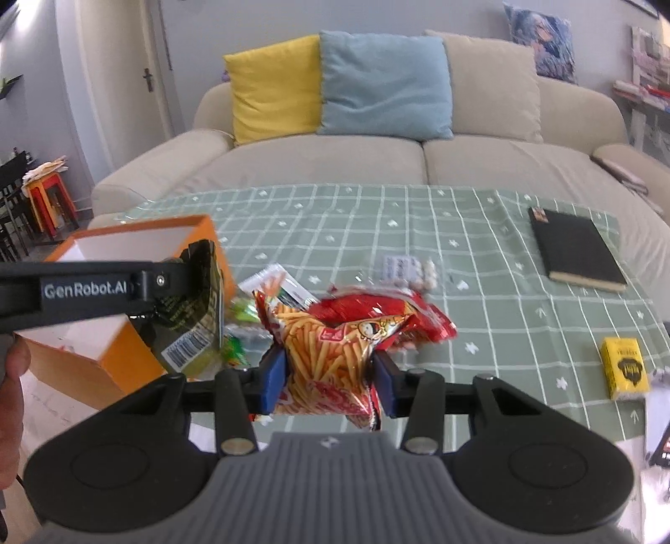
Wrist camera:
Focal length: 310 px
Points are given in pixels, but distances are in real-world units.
Operator: Compute the norm of the vector from the spot at (334, 186) to the spot at (407, 264). Answer in a sentence.
Robot: The actual distance between the spot at (334, 186) and the spot at (407, 264) is close to 34.0 centimetres.
Operator: Estimate depth: the spot at (334, 186). Answer in a sentence.
Robot: The spot at (334, 186) has a depth from the camera of 65.7 centimetres.
Operator: How far away from the viewer does the spot at (472, 190) sit? Answer in a sentence.
Robot: Seen from the camera, the spot at (472, 190) lies at a depth of 57.8 centimetres.
